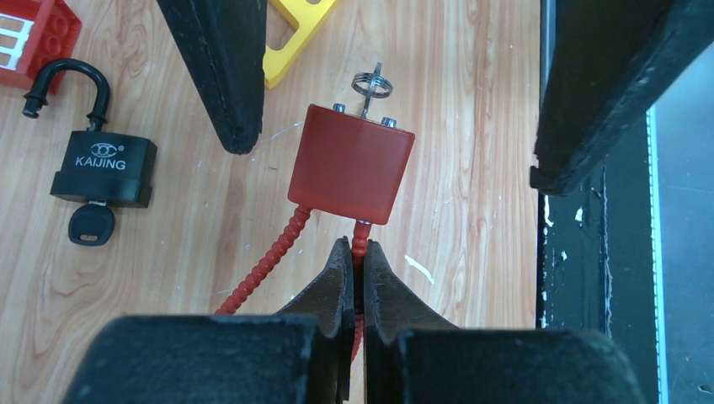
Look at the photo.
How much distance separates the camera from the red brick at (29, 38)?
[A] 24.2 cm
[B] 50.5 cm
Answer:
[A]
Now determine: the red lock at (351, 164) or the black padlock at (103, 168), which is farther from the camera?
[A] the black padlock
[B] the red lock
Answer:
[A]
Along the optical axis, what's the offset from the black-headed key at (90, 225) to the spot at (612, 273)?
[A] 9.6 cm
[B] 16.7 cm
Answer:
[A]
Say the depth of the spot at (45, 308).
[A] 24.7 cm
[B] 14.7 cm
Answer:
[A]
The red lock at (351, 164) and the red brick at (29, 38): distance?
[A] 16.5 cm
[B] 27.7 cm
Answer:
[B]
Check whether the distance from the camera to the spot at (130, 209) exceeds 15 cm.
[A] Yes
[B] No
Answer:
[A]
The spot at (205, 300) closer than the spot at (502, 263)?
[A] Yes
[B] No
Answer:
[A]
